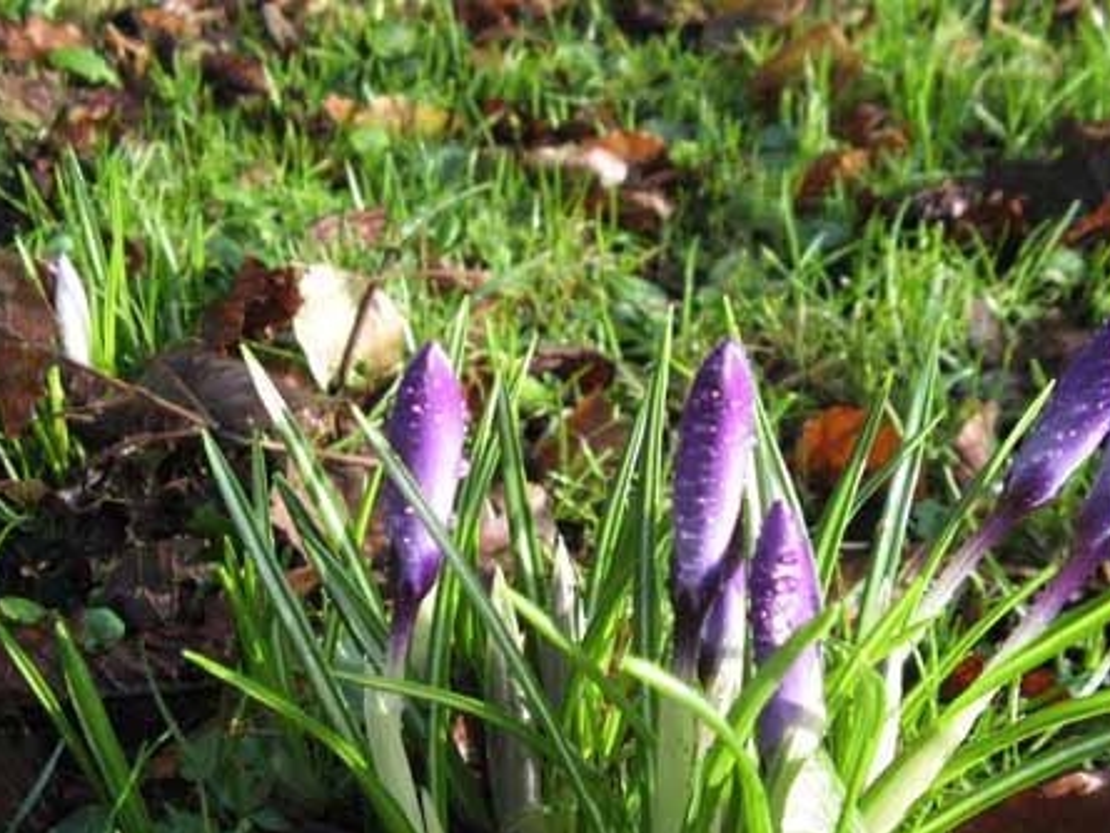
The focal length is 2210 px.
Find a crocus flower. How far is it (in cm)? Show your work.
Location: (709, 487)
Opposite edges: (684, 672), (729, 342)
Apparent size = √((729 − 684)² + (672 − 342)²) = 333 px
Actual size ≈ 3.7 cm
Depth = focal length × actual size ÷ apparent size = 2210 × 3.7 ÷ 333 = 24.6 cm
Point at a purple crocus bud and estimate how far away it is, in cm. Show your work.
Location: (432, 475)
Opposite edges: (400, 669), (435, 345)
Apparent size = √((435 − 400)² + (669 − 345)²) = 326 px
Actual size ≈ 3.9 cm
Depth = focal length × actual size ÷ apparent size = 2210 × 3.9 ÷ 326 = 26.4 cm
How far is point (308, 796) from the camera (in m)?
0.307
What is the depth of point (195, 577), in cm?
35.4
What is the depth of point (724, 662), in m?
0.259
